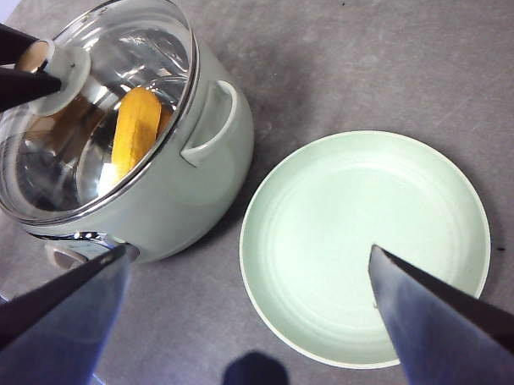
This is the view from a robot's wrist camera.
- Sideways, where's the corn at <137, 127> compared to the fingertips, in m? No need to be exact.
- I'd say 0.12 m left.
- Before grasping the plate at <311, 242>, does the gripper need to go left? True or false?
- false
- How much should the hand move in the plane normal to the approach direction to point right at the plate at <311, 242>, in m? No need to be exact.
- Go 0.06 m right and 0.11 m down.
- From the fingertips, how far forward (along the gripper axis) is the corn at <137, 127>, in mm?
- 275 mm forward.
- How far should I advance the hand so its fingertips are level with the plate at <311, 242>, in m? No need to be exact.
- Roughly 0.19 m ahead of the tips.
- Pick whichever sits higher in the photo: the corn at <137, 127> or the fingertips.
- The corn at <137, 127> is higher in the photo.
